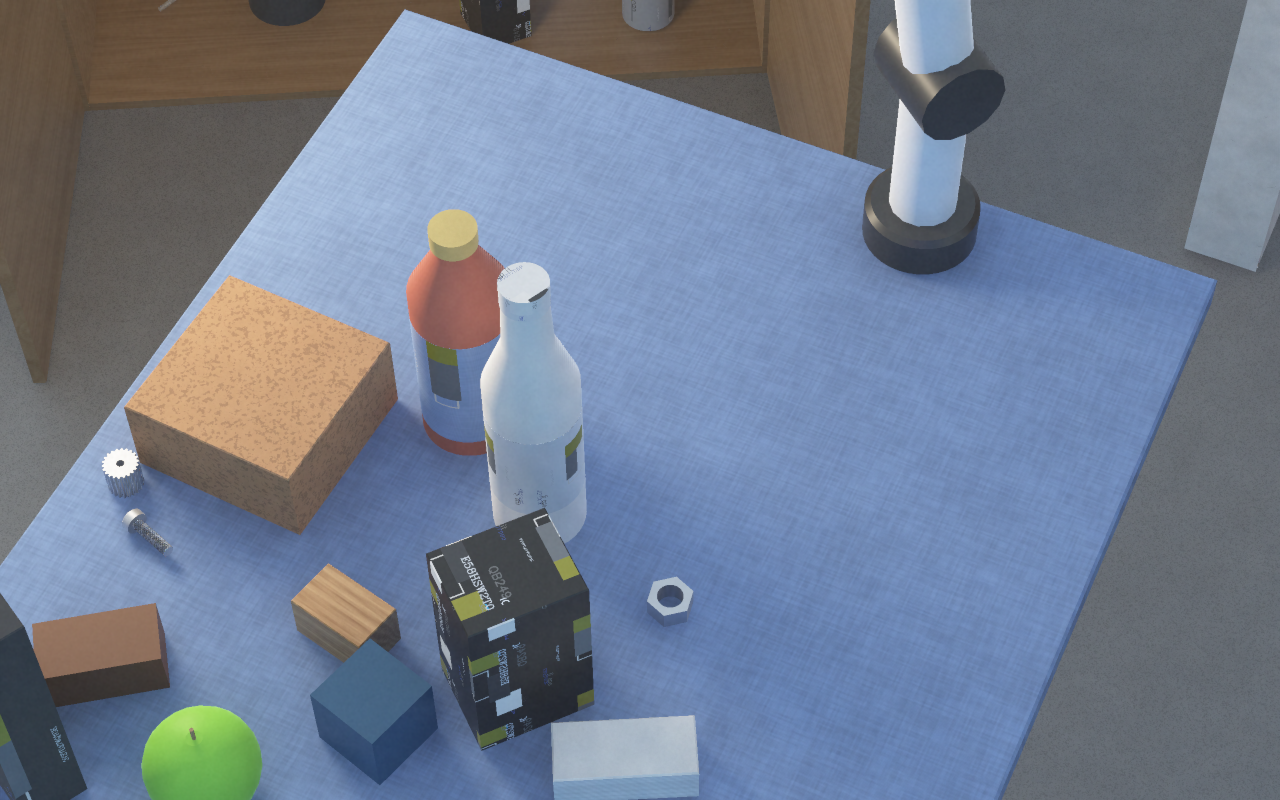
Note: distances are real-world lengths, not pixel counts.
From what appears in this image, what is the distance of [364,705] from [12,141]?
1.30 meters

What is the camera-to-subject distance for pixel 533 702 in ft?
4.92

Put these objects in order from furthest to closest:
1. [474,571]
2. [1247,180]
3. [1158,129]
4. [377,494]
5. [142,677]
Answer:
1. [1158,129]
2. [1247,180]
3. [377,494]
4. [142,677]
5. [474,571]

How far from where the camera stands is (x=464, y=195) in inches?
70.12

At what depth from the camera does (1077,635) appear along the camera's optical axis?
2534mm

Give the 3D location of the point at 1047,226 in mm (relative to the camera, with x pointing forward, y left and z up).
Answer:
(1760, -283, 120)

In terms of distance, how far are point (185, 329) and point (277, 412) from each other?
154 mm

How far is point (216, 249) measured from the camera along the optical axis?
2.84m

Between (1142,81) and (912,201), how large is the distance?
1372mm

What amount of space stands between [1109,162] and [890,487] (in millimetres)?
1374

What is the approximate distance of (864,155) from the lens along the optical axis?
2.92 m

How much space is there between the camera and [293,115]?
2.96m

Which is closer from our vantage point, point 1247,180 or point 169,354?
point 169,354

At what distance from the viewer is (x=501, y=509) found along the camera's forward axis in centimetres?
158.4

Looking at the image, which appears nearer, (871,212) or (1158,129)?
(871,212)

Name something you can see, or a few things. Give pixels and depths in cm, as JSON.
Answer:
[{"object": "nut", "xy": [670, 590], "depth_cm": 157.6}, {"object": "block", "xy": [102, 654], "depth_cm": 152.0}]

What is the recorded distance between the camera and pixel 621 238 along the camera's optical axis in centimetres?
175.6

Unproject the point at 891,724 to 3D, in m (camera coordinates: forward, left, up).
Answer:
(1.527, -0.152, -0.196)
